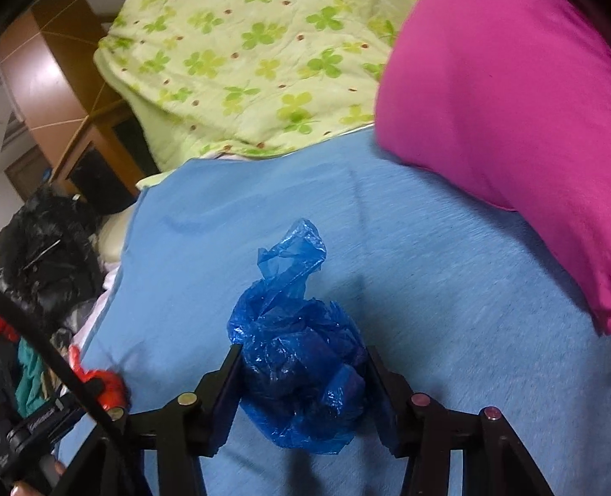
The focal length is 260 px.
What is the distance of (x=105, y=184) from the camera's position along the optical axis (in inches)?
29.46

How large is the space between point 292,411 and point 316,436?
0.02 meters

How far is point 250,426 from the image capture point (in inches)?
5.36

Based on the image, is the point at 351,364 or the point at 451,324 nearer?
the point at 351,364

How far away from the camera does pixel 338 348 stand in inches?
4.13

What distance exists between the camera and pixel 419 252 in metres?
0.18

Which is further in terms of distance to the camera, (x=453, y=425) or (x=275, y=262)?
(x=275, y=262)

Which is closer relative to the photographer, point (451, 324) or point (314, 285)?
point (451, 324)

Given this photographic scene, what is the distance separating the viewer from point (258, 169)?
1.594ft

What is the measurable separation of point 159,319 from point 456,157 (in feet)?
1.18

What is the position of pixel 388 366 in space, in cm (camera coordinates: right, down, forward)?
(4.8, 6.6, 13.0)

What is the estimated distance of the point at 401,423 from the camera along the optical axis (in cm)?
6.4

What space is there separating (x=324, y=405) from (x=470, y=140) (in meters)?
0.19

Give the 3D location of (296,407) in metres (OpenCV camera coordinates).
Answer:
(-0.004, 0.066, 0.092)

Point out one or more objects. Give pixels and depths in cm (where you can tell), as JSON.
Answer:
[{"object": "smooth pink pillow", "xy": [506, 111]}, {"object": "crumpled blue bag", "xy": [296, 363], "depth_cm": 9.4}]

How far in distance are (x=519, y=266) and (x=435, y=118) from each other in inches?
5.27

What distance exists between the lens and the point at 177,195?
469mm

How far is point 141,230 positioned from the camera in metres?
0.48
